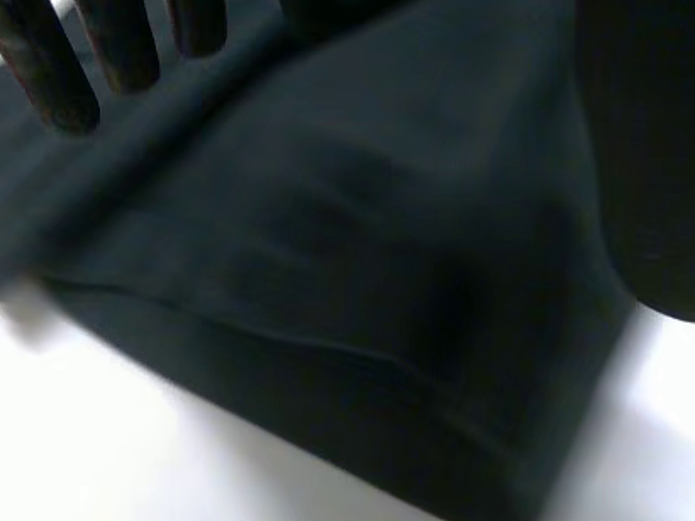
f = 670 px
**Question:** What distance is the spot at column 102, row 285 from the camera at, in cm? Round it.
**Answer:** In this image, the depth of the spot at column 102, row 285 is roughly 27 centimetres.

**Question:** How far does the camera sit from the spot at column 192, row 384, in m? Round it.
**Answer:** The camera sees the spot at column 192, row 384 at a depth of 0.24 metres.

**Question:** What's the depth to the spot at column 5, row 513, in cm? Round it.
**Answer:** In this image, the depth of the spot at column 5, row 513 is roughly 23 centimetres.

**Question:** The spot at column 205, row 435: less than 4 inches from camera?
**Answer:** No

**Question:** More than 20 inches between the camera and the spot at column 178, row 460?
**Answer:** No

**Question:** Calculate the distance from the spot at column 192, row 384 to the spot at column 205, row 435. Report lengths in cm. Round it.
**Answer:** Taking depth into account, the spot at column 192, row 384 and the spot at column 205, row 435 are 2 centimetres apart.

